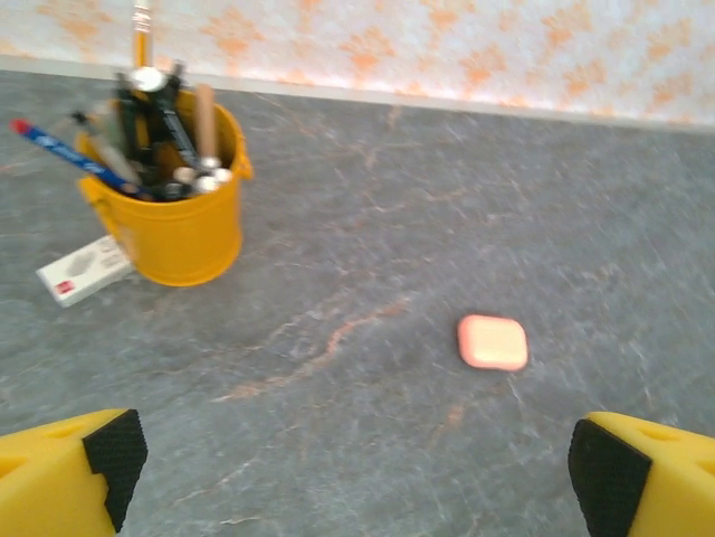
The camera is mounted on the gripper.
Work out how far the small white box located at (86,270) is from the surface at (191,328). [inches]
3.4 in
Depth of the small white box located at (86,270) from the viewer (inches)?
12.7 in
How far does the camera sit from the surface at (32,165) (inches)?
14.5 in
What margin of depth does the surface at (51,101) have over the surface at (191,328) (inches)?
2.6 in
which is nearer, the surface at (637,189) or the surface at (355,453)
the surface at (355,453)
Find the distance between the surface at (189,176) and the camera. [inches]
10.0 in
